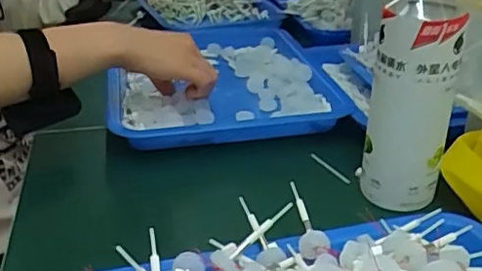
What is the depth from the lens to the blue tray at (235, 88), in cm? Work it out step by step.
Opposite edges: (106, 120), (347, 98)
Real size across the line of sight ≈ 31.1 cm
Apparent size = √((347 − 106)² + (120 − 98)²) = 242 px
Focal length ≈ 560 px
Depth = focal length × real size / apparent size = 560 × 31.1 / 242 = 72.0 cm
